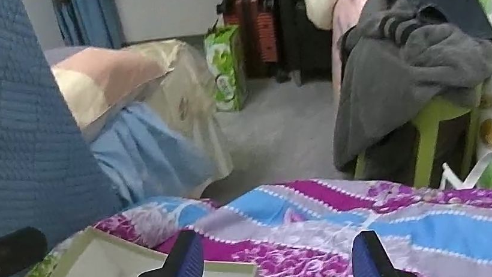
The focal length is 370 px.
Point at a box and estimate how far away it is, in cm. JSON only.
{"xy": [224, 45], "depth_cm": 146.7}
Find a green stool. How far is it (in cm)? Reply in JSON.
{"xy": [437, 110], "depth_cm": 74.3}
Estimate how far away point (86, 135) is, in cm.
53.3
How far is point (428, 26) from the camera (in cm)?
76.1
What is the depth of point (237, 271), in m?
0.374
